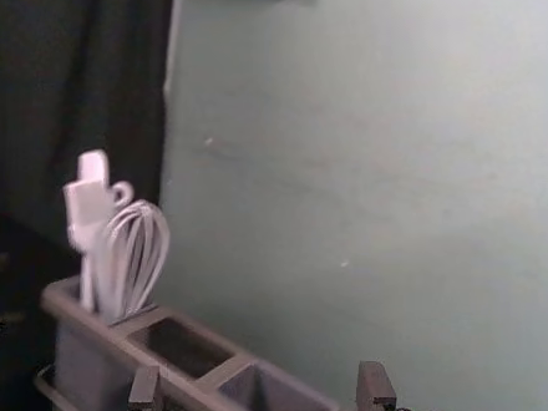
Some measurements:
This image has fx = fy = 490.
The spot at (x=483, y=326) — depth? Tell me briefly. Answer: Roughly 75.8cm.
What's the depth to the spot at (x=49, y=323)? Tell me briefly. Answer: Roughly 57.4cm from the viewpoint.
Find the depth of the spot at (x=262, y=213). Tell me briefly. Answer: Looks like 91.2cm.
